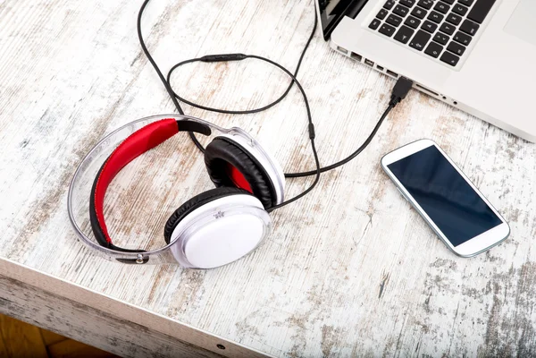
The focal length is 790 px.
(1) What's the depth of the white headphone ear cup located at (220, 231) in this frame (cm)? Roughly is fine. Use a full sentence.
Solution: The white headphone ear cup located at (220, 231) lies at roughly 62 cm from the camera.
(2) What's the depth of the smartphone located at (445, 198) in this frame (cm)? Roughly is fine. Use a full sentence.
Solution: The smartphone located at (445, 198) lies at roughly 71 cm from the camera.
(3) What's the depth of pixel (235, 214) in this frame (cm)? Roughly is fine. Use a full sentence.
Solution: Pixel (235, 214) lies at roughly 62 cm from the camera.
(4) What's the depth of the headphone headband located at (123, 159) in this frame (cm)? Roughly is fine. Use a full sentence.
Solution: The headphone headband located at (123, 159) lies at roughly 70 cm from the camera.
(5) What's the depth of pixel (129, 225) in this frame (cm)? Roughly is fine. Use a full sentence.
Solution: Pixel (129, 225) lies at roughly 69 cm from the camera.
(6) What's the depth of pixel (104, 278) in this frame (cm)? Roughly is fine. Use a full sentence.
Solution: Pixel (104, 278) lies at roughly 66 cm from the camera.
